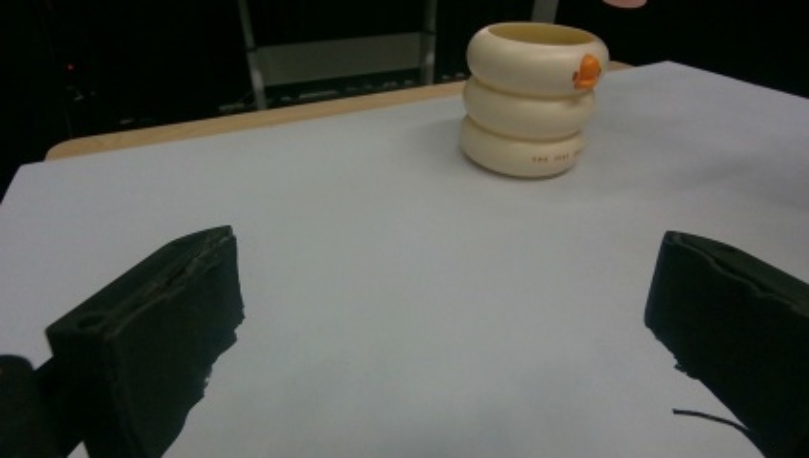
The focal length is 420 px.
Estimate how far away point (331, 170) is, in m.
0.34
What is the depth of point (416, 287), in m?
0.23
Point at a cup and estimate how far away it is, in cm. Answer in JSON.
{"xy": [537, 62], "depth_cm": 27.6}
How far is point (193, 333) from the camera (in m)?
0.07
